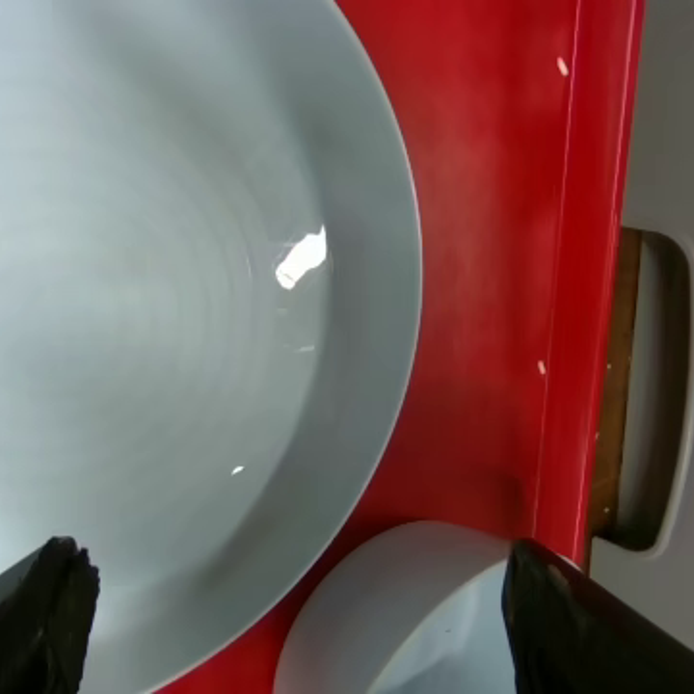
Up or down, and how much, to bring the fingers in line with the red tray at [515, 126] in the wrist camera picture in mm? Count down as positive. -49
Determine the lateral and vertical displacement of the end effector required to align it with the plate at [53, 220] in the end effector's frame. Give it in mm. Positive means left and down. [52, -38]
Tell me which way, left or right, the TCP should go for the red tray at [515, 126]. right
